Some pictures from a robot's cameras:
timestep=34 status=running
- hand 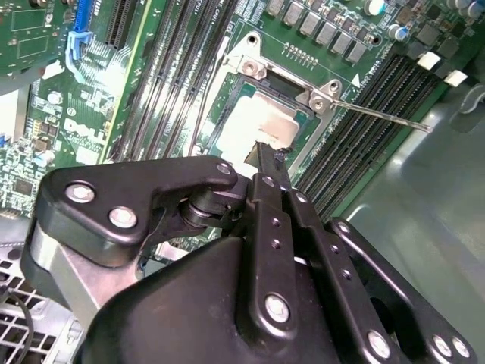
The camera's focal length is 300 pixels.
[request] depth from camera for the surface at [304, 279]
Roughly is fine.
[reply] Approx. 86 mm
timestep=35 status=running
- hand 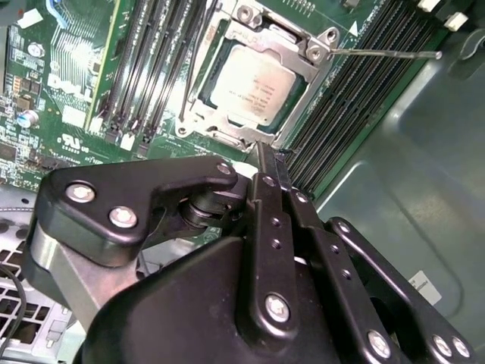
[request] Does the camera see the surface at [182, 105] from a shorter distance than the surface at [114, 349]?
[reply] No
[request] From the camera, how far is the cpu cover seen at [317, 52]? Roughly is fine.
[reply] Approx. 175 mm
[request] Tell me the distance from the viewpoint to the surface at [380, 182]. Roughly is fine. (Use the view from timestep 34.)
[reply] Approx. 208 mm
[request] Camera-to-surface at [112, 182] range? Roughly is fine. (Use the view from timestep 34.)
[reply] Approx. 77 mm
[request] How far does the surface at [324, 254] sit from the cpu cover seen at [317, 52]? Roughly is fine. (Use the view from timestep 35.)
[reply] Approx. 131 mm
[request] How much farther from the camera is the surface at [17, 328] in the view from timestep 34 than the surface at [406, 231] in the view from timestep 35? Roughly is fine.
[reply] 66 mm
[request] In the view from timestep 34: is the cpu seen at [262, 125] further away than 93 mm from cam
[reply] Yes
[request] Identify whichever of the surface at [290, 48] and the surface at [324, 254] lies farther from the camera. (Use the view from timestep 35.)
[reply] The surface at [290, 48]
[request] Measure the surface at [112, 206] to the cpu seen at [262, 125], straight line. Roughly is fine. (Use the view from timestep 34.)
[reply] Approx. 128 mm
